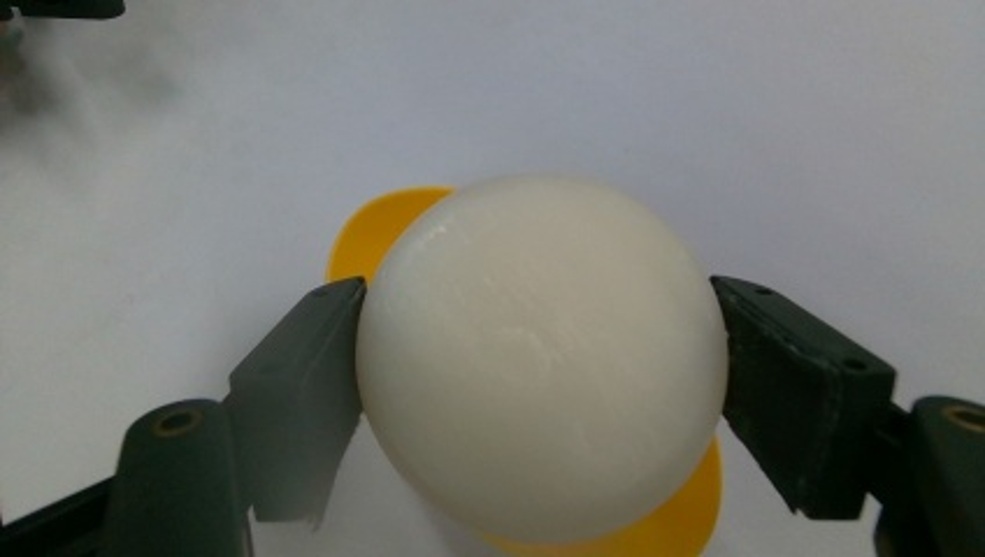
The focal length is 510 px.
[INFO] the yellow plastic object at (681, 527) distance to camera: 4.5 inches
